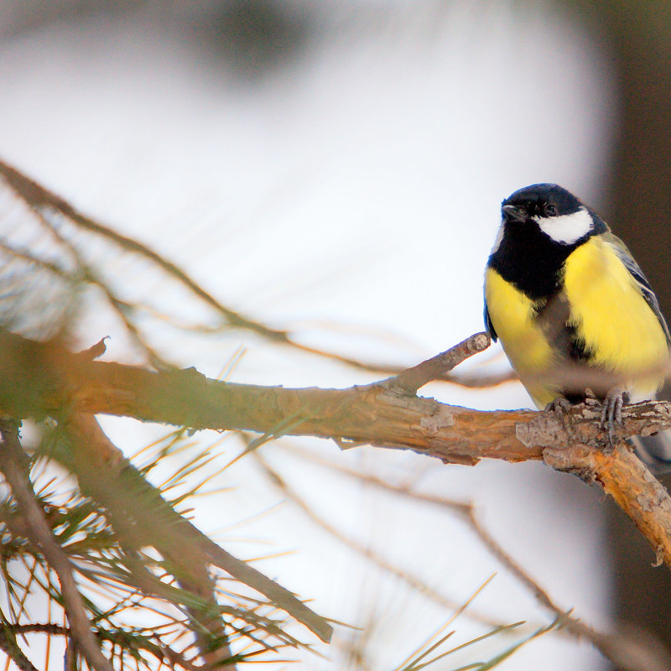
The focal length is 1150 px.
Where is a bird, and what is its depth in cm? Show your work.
Pixel: (579, 314)
Endpoints: (510, 195), (669, 470)
Apparent size = sqrt((669 - 510)^2 + (470 - 195)^2) = 318 px
Real size: about 10.8 cm
Distance = focal length * real size / apparent size = 1150 * 10.8 / 318 = 39.1 cm
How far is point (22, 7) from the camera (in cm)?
51.7
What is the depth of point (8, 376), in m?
0.228
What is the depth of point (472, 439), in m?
0.305
